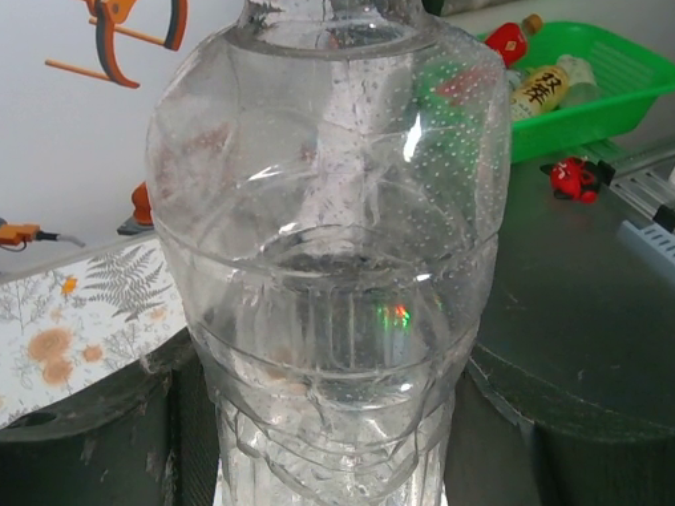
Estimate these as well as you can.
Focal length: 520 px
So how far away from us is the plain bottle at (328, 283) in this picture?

The distance from the camera to the plain bottle at (328, 283) is 0.074 meters.

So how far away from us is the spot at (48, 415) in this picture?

The distance from the camera to the spot at (48, 415) is 0.077 meters.

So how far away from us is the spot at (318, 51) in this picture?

The distance from the camera to the spot at (318, 51) is 0.072 meters.

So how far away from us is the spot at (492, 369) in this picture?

The distance from the camera to the spot at (492, 369) is 0.098 meters.

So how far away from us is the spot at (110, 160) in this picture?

The distance from the camera to the spot at (110, 160) is 0.673 meters.

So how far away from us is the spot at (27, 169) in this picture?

The distance from the camera to the spot at (27, 169) is 0.634 meters.

